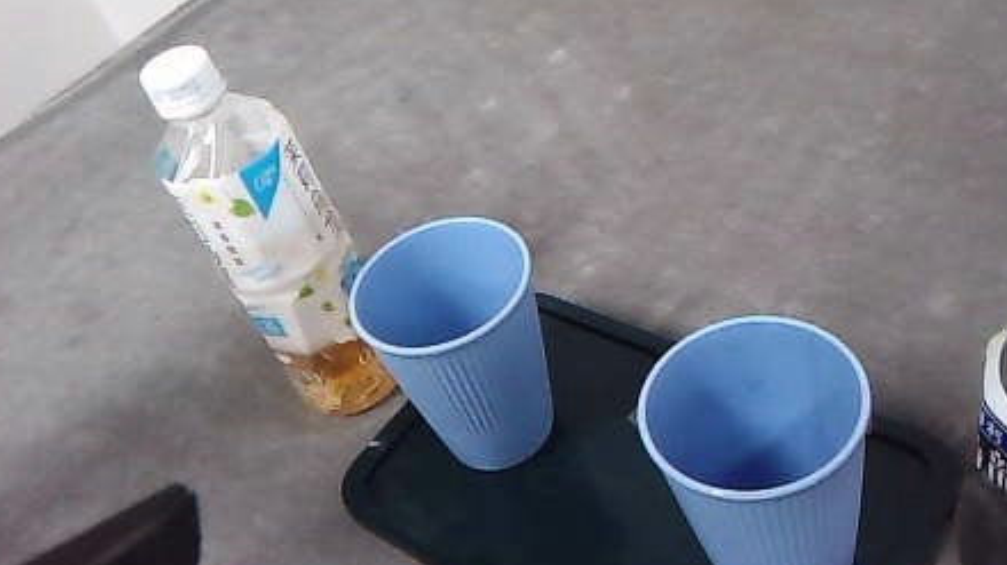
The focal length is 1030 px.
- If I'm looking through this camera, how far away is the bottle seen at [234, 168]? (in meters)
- 0.430 m.
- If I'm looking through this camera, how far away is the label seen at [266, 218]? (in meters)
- 0.446 m.
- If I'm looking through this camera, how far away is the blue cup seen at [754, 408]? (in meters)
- 0.406 m.
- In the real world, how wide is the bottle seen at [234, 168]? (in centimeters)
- 5.5 cm.
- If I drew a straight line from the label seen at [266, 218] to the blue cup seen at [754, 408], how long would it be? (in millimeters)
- 221 mm.
